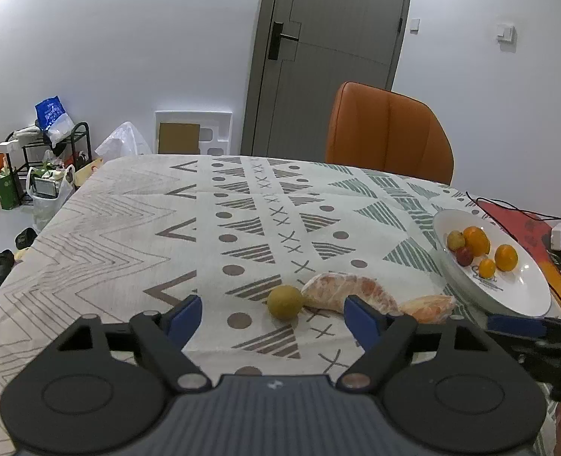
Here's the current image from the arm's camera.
Q: Please report the distance between the lens and point column 249, row 119. Measure in metres.
A: 1.546 metres.
Q: Looking at this photo, would you say point column 320, row 123 is nearer to the camera than point column 186, row 288?
A: No.
Q: How far away from the viewer does point column 327, row 234 sit? Measure in metres.
A: 0.307 metres.
Q: For this image, determine the depth of point column 122, row 313. Measure in metres.
A: 0.178 metres.
Q: camera distance: point column 367, row 118 less than point column 134, row 249?
A: No.
Q: what's the real distance point column 186, row 288 to point column 327, row 234
Measure in metres.
A: 0.165 metres.
Q: If you measured straight from point column 134, row 249 to point column 367, row 118 with a ruler, what would you get? Measure in metres.
A: 0.671 metres.
Q: how far point column 122, row 313 from point column 249, row 119
Measure in metres.
A: 1.537 metres.
